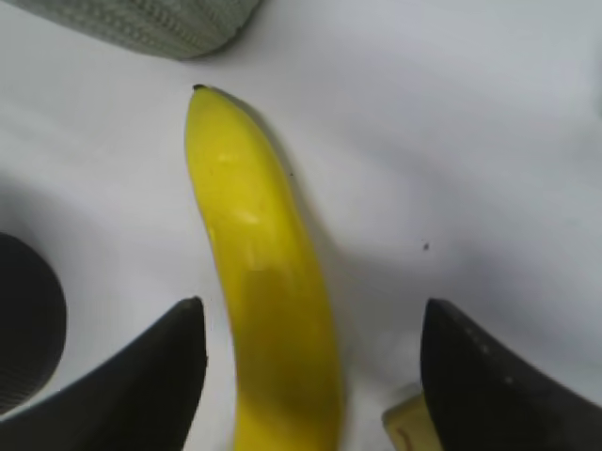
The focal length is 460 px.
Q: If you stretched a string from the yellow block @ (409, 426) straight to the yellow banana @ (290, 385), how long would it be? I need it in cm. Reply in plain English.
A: The vector from the yellow block @ (409, 426) to the yellow banana @ (290, 385) has a length of 4.6 cm.
